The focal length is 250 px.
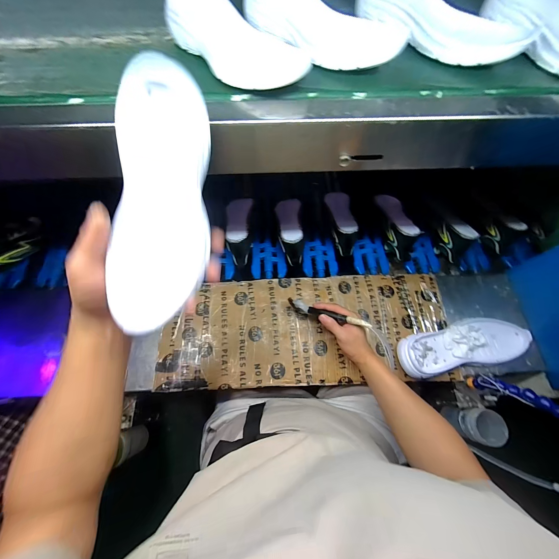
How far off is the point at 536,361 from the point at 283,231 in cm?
64.9

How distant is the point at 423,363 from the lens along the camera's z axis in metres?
0.52

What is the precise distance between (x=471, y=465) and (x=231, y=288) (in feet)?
1.72

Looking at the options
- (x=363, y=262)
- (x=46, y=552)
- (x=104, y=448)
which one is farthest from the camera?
(x=363, y=262)

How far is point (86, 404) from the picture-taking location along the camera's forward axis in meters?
0.28

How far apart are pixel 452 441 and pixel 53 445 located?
0.52m

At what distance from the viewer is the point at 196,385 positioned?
529 millimetres

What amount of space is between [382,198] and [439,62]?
0.39 metres

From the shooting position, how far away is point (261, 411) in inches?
17.78

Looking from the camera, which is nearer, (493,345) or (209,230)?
(209,230)

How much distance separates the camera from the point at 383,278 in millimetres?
631

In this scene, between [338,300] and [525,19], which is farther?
[338,300]

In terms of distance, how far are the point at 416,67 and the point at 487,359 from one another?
1.894 ft

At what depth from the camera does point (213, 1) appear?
0.32m

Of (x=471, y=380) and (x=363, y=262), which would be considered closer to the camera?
(x=471, y=380)

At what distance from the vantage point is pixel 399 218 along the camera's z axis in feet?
2.14

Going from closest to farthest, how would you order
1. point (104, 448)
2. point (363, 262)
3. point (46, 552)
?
point (46, 552), point (104, 448), point (363, 262)

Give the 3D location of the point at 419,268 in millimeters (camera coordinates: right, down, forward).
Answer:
(387, -29, 693)

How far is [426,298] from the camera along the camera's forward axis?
61.1 cm

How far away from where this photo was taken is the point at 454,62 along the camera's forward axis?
0.33m

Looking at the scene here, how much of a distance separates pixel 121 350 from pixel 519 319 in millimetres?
820

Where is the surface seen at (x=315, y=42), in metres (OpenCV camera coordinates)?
(0.048, -0.315, 0.333)

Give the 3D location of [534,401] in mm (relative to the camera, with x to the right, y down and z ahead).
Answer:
(438, 210, 430)
